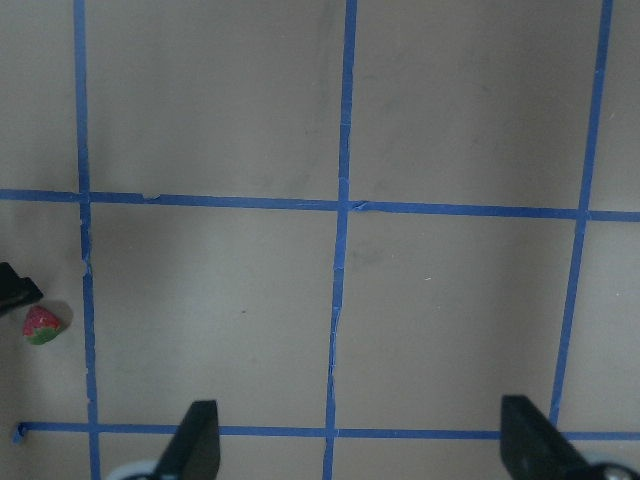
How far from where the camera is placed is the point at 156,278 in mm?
453

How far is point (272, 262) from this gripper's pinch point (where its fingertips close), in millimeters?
303

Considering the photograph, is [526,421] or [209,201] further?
[209,201]

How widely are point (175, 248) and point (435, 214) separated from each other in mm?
254

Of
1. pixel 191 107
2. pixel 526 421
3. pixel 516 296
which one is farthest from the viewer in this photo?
pixel 516 296

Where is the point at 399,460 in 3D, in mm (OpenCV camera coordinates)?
(83, 233, 494)

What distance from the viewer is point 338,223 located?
0.450m

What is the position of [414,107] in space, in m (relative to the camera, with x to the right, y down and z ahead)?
(0.087, -0.126, 0.435)

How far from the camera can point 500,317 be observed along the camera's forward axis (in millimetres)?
471

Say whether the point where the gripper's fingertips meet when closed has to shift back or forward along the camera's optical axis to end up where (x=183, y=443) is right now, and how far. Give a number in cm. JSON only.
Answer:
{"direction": "back", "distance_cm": 4.2}

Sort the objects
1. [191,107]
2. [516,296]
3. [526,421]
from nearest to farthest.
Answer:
[526,421]
[191,107]
[516,296]

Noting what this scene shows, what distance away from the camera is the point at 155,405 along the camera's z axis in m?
0.474

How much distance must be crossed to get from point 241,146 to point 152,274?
0.498ft

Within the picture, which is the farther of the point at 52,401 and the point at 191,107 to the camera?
the point at 52,401

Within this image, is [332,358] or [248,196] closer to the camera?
[248,196]

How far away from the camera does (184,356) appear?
1.531 feet

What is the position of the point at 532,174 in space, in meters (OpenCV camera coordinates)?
(0.204, -0.065, 0.449)

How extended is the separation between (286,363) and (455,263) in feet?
0.647

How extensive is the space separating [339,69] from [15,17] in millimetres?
294

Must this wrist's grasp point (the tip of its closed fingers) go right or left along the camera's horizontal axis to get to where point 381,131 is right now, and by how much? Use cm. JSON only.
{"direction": "right", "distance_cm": 4.5}

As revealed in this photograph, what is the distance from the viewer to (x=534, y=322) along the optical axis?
1.553 ft

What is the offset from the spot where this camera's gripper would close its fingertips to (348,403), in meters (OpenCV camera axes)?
(0.016, 0.110, 0.321)

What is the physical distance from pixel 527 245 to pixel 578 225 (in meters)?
0.054

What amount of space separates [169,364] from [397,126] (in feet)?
1.065

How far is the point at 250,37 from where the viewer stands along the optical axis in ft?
1.380

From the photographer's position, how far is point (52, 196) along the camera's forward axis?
0.437 m

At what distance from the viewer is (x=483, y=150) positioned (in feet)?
1.456
